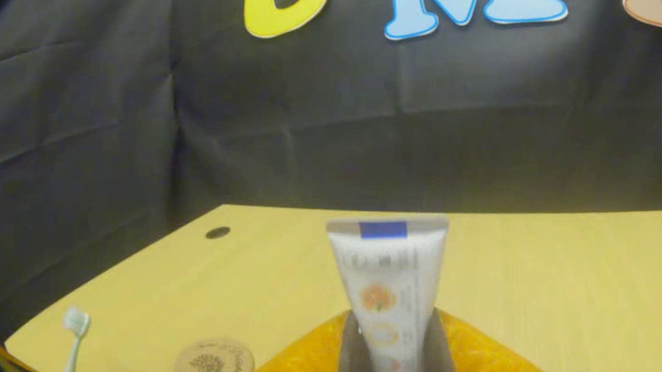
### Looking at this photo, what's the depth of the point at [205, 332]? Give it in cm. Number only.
28.3

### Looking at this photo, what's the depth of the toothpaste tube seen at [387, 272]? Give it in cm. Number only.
10.3

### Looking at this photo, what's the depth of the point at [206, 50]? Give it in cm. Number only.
82.6

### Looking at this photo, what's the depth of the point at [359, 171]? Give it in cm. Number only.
63.3

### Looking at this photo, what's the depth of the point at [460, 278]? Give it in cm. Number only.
29.9

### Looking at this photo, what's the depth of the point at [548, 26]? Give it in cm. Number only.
33.6

